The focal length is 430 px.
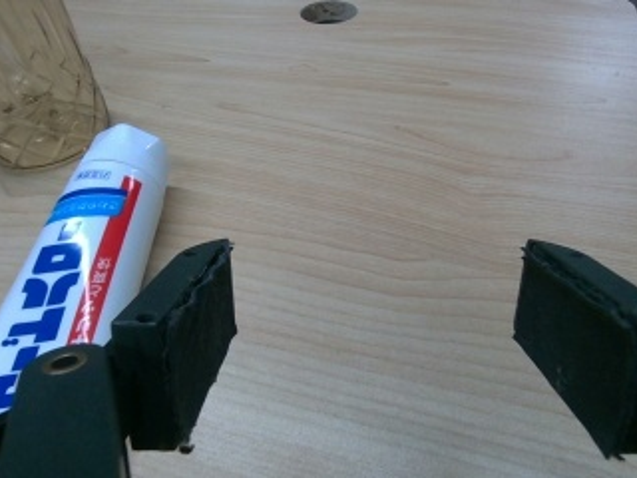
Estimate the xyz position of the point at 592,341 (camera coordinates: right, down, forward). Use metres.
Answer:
(0.047, 0.018, 0.072)

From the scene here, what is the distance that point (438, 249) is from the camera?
193mm

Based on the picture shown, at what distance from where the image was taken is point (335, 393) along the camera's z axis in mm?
155

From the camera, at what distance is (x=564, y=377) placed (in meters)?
0.081

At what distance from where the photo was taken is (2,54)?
0.211m

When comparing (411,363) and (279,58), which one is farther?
(279,58)

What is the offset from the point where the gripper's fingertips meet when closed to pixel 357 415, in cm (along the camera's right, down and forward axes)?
(0.0, 5.3, 3.7)

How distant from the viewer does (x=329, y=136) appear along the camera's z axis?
10.00 inches

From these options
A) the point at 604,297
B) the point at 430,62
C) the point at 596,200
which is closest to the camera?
the point at 604,297

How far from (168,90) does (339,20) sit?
156 mm

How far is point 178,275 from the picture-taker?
0.084 metres

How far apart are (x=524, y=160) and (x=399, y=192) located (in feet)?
0.241

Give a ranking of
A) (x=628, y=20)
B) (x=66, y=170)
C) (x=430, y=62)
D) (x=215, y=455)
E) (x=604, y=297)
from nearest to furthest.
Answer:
(x=604, y=297) → (x=215, y=455) → (x=66, y=170) → (x=430, y=62) → (x=628, y=20)

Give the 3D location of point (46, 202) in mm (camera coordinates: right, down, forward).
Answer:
(-143, -19, 233)

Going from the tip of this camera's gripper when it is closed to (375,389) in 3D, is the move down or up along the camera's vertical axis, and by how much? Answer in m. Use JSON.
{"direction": "down", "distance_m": 0.046}

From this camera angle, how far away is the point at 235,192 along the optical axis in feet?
0.746

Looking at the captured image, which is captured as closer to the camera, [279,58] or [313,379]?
[313,379]

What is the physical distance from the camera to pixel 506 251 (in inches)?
7.49

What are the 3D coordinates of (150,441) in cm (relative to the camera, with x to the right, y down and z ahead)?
(-2.7, 3.3, 7.1)

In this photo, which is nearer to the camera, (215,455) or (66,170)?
(215,455)

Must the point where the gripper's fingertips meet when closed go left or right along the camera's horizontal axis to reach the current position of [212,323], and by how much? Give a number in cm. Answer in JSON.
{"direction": "left", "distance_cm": 3.5}

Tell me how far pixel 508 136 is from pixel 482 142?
0.66 inches

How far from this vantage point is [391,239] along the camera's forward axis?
0.654 feet

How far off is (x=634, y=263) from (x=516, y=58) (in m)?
0.184

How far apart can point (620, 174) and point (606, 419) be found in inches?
7.67

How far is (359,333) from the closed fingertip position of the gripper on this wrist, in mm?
64

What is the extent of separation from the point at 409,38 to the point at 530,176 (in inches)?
6.64
